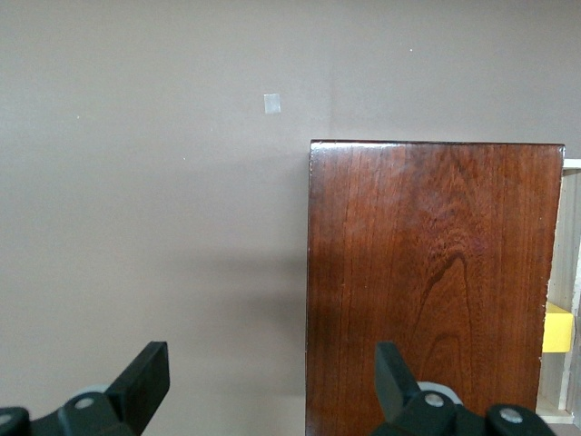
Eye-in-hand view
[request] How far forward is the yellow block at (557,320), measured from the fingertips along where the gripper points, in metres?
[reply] About 0.244 metres along the axis.
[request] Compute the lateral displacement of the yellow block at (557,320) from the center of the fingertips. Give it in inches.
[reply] Close to 12.7 inches right.
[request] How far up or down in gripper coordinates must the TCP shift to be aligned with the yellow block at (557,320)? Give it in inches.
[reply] It's 3.0 inches down.
